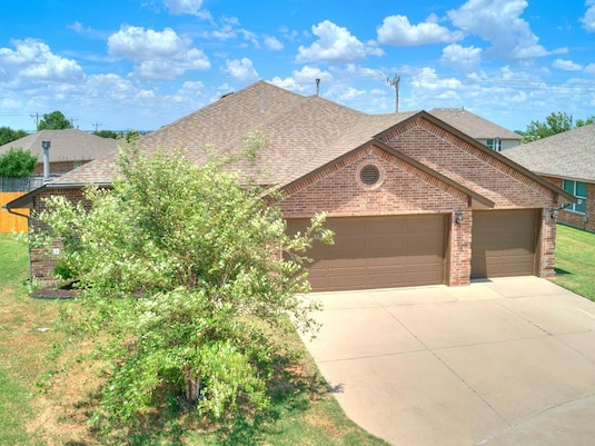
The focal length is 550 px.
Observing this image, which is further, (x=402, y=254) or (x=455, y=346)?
(x=402, y=254)

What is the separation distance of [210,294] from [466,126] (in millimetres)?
46969

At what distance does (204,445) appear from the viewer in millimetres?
7633

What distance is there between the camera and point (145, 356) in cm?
707

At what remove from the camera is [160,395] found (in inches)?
352

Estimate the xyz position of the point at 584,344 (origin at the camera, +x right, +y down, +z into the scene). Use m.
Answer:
(6.09, 2.57, 11.46)

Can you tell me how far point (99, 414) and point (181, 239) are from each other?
7.86ft

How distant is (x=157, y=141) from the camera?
58.5 feet

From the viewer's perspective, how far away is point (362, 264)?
51.7ft

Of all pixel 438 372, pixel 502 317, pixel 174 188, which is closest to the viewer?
pixel 174 188

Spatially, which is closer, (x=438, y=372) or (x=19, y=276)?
(x=438, y=372)

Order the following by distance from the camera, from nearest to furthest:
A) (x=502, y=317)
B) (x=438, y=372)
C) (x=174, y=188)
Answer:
(x=174, y=188) → (x=438, y=372) → (x=502, y=317)

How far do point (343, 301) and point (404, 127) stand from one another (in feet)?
18.2

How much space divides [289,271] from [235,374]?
1947 mm

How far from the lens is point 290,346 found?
440 inches

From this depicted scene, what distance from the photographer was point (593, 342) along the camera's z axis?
11578 mm

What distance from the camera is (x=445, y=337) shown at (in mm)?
11992

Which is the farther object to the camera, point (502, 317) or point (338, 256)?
point (338, 256)

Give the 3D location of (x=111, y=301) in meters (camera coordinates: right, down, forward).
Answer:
(-2.47, 1.05, 7.44)

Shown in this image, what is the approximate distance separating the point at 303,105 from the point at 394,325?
10.8m

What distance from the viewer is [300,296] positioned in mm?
14814

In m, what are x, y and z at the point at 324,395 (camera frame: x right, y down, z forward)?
(0.45, 2.91, 9.26)

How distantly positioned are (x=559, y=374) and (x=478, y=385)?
171cm
